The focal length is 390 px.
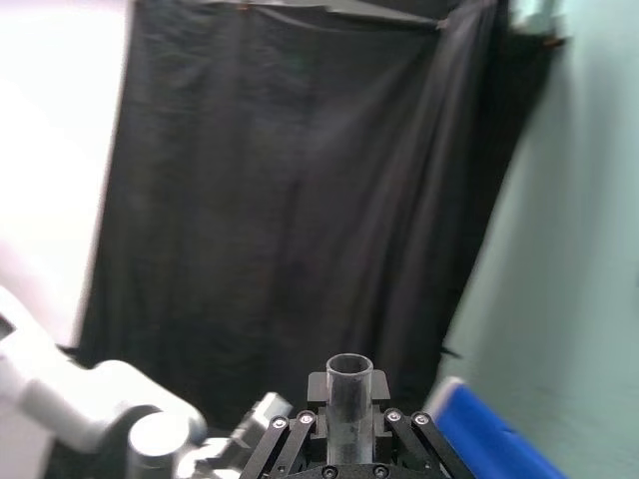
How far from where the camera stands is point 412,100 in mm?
1225

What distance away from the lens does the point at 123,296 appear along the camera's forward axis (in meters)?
1.375

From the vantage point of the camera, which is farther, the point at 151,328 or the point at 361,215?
the point at 151,328

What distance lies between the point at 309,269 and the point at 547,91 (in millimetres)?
920

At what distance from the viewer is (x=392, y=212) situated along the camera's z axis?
3.642 ft

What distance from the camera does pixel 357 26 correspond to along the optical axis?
1276 millimetres

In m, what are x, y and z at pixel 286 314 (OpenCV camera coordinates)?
(-0.123, 0.227, 1.292)

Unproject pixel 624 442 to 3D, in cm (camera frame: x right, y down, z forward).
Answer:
(53.5, 35.0, 69.3)

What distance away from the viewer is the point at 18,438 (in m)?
1.612

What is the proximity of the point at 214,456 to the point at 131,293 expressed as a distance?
3.682ft

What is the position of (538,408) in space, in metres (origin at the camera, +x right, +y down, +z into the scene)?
(0.506, 0.383, 0.916)

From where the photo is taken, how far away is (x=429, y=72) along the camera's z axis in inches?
47.43

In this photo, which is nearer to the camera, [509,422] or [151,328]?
[509,422]

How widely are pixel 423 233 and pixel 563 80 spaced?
0.652 m

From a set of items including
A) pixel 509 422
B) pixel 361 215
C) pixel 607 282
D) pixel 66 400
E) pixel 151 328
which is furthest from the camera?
pixel 151 328

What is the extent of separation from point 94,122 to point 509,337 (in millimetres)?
1617

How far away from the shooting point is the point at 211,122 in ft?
4.417

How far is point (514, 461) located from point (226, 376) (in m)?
1.074

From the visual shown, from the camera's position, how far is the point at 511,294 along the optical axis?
1129 mm

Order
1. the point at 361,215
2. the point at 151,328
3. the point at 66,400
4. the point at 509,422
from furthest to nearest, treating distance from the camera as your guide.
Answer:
the point at 151,328
the point at 361,215
the point at 509,422
the point at 66,400

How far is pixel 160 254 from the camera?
1.368m

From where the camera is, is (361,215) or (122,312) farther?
(122,312)

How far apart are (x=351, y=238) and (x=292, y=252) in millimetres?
205
